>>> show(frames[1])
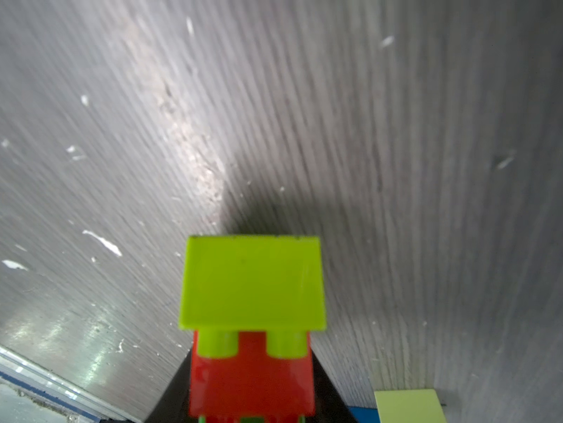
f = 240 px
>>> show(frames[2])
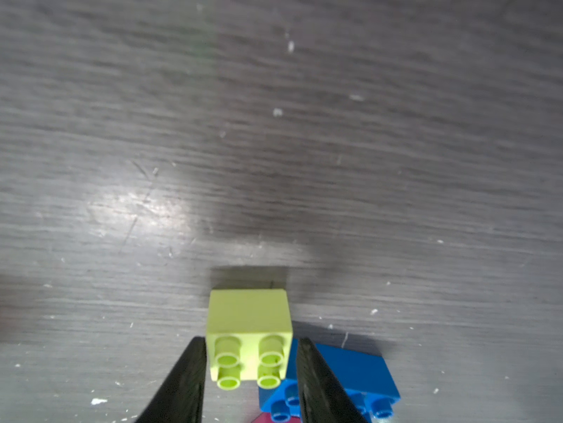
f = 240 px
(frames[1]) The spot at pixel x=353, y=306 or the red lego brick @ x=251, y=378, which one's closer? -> red lego brick @ x=251, y=378
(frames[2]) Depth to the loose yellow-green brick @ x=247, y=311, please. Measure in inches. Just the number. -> 3.6
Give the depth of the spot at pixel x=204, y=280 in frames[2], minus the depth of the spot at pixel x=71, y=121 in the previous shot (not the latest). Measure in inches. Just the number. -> 1.4
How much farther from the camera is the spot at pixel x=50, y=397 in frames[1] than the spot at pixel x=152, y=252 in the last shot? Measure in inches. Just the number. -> 5.6
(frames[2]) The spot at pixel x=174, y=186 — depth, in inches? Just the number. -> 2.9
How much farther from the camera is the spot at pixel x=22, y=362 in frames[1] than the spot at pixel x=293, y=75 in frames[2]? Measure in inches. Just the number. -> 4.6
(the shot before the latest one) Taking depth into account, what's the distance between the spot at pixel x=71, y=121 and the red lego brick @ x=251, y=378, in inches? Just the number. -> 3.0
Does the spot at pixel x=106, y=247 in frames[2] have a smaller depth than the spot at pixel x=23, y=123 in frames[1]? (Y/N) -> N
